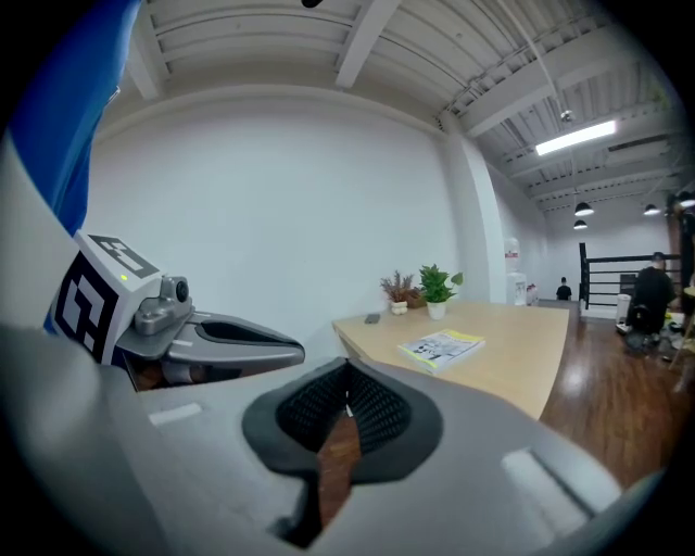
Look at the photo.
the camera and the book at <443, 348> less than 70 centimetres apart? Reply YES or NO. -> YES
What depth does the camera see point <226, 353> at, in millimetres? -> Point <226, 353> sits 87 millimetres from the camera.
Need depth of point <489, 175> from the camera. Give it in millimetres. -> The distance from the camera to point <489, 175> is 1504 millimetres.
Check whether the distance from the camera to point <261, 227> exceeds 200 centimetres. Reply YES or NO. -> NO
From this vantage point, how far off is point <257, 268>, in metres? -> Point <257, 268> is at a depth of 0.892 metres.
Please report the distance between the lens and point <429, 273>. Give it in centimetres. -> Relative to the camera, point <429, 273> sits at a depth of 77.8 centimetres.
